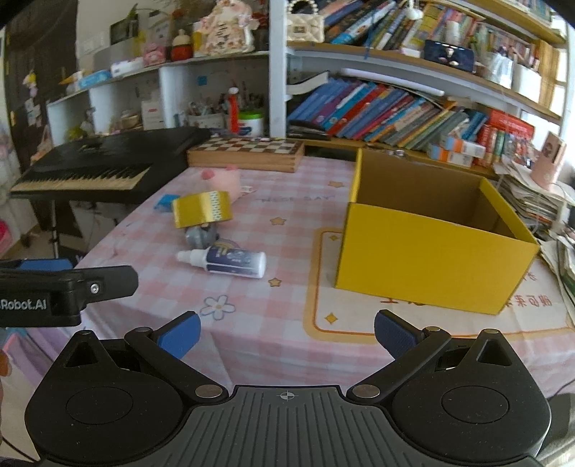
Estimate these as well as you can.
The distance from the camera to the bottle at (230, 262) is 317 mm.
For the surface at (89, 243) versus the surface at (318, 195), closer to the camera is the surface at (318, 195).
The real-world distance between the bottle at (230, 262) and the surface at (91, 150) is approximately 850 mm.
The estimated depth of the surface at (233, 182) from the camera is 449 mm.
